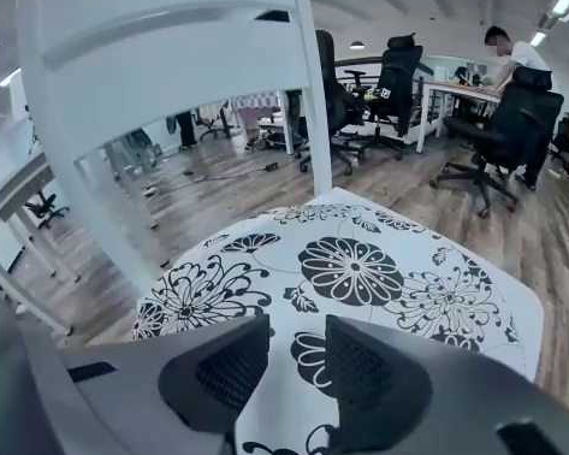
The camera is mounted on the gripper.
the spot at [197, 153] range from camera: 99.5 in
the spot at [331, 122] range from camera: 41.7 in
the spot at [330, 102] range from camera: 39.7 in
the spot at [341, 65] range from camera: 67.6 in
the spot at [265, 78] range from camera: 7.3 in
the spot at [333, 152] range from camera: 55.0 in
